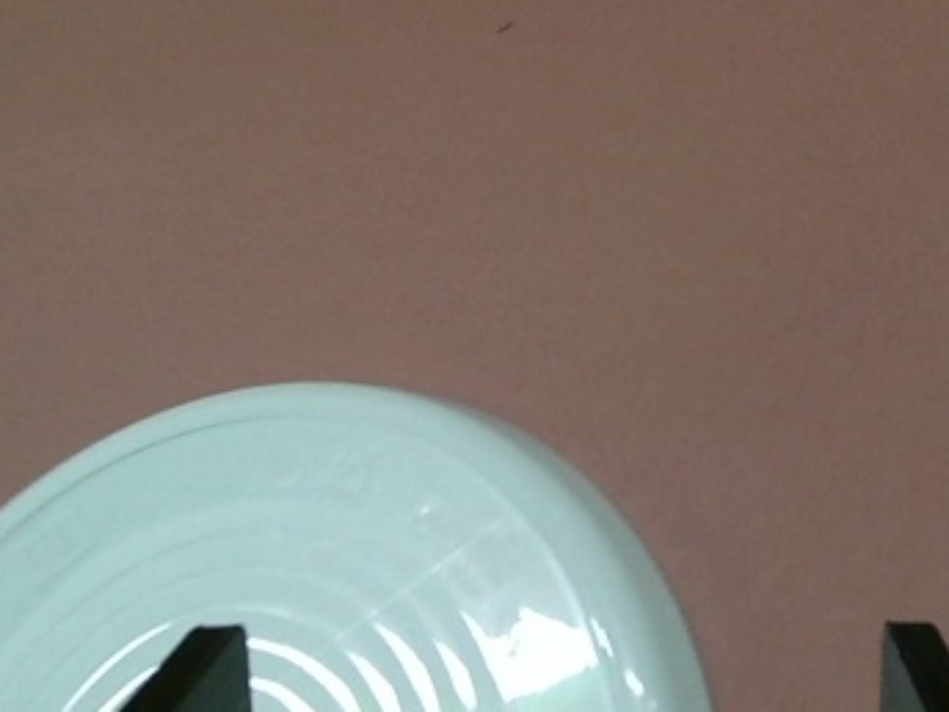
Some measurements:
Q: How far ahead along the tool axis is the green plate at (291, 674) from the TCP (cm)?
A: 3.8 cm
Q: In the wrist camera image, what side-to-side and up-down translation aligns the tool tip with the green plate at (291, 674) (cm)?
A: left by 5.5 cm, down by 2.4 cm
